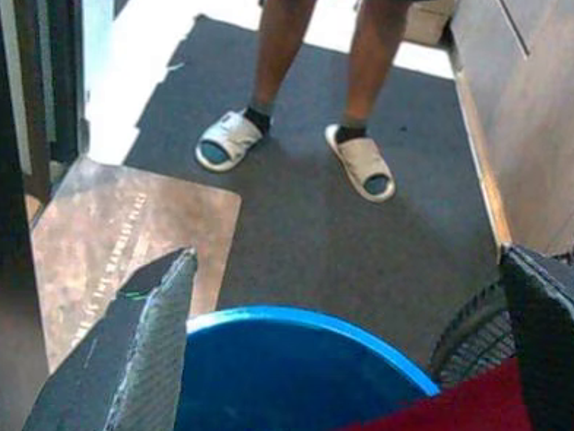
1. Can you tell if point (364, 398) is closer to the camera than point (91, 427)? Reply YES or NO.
NO
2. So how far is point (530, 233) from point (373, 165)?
Approximately 1.2 ft
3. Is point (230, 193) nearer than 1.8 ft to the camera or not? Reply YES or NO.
NO
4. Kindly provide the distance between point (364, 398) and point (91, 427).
Approximately 1.6 ft
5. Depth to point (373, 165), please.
Approximately 4.4 ft
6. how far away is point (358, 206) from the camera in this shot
Approximately 4.3 ft
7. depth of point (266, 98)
Approximately 4.3 ft
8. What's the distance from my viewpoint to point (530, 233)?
Approximately 4.0 ft
